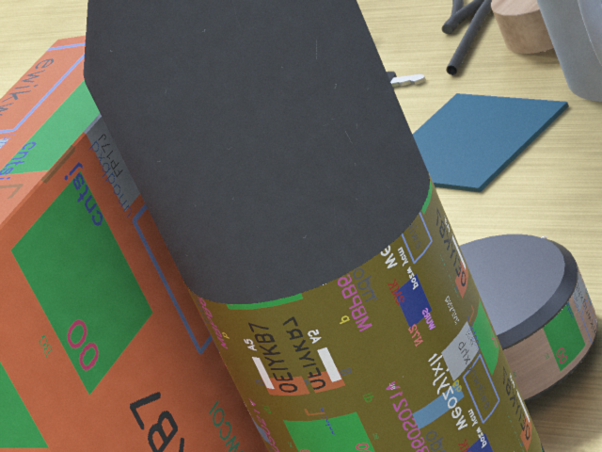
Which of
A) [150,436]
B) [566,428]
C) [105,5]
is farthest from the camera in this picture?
[566,428]

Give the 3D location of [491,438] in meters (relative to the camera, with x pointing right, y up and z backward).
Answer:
(0.063, -0.071, -0.677)

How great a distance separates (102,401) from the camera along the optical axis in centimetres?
64.7

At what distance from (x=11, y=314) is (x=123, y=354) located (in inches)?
2.14

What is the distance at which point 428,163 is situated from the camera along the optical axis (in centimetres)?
100.3

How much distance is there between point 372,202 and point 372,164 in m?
0.01

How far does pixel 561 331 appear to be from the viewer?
80.0 cm

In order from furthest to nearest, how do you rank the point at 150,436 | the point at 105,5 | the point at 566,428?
1. the point at 566,428
2. the point at 150,436
3. the point at 105,5

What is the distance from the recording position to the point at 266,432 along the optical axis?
2.232 ft

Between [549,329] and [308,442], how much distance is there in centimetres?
16.4

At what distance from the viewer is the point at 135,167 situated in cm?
63.0

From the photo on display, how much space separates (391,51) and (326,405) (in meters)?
0.51

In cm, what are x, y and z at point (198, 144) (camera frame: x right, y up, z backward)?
(-3.1, 2.4, -60.6)

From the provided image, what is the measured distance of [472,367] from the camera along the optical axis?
66.7cm

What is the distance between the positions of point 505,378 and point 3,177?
0.18 metres

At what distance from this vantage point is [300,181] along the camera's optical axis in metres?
0.61

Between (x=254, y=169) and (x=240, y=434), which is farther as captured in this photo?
(x=240, y=434)

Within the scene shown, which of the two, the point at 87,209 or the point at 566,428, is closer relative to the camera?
the point at 87,209

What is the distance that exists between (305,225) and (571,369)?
22.3 cm

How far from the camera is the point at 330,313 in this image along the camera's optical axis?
0.63m

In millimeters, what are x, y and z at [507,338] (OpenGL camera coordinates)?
(80, -44, -791)

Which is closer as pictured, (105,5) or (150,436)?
(105,5)

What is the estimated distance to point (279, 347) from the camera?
0.64 metres
